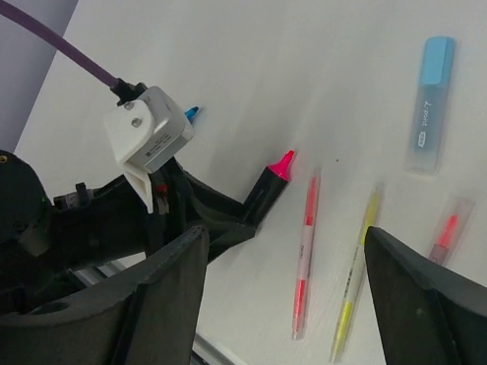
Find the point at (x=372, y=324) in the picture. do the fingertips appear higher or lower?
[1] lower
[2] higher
2

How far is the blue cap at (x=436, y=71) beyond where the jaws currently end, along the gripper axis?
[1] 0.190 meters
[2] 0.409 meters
1

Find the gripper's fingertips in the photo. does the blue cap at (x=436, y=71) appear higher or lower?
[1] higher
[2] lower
1

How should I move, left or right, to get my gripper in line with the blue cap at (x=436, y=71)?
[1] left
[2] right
2

